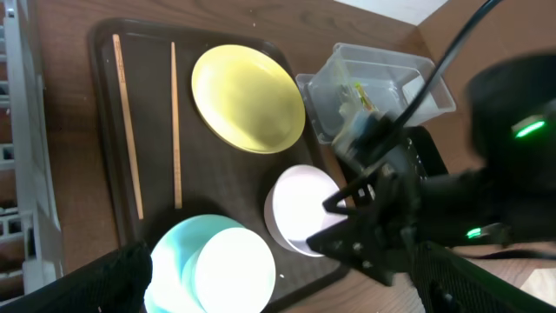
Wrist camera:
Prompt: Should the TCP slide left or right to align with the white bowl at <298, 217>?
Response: Pretty sure it's right.

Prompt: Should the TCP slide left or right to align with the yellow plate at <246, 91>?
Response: Pretty sure it's left.

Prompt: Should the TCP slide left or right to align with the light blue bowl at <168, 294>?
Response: Pretty sure it's left.

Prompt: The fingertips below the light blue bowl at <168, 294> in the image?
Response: No.

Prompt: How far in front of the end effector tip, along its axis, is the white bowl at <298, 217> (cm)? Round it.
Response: 25 cm or so.

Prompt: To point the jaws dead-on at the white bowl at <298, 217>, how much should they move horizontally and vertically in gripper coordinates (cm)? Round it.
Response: Move 3 cm to the right and 18 cm down.

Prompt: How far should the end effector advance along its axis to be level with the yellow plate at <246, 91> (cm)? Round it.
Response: Still 37 cm.

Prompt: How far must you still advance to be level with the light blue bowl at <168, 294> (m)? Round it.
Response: About 0.10 m.

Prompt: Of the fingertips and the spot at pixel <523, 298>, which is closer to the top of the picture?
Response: The fingertips are nearer the top of the picture than the spot at pixel <523, 298>.

